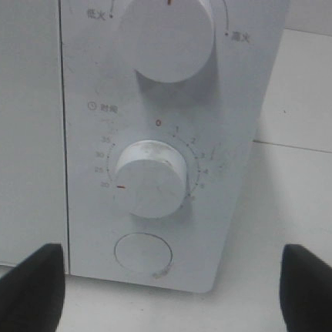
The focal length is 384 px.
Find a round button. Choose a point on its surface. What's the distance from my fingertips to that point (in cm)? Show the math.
Where the fingertips would meet: at (175, 270), depth ≈ 12.0 cm
Round button: at (144, 255), depth ≈ 23.9 cm
Ahead = object depth − fingertip depth = 23.9 − 12.0 = 11.9 cm
Right of the fingertips ≈ -1.9 cm
Down from the fingertips ≈ 2.2 cm
Total distance = √(ahead² + right² + down²) = √(11.9² + (-1.9)² + 2.2²) = 12.2 cm
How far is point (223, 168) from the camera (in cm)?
20.0
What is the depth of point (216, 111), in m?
0.182
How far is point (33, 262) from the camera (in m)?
0.100
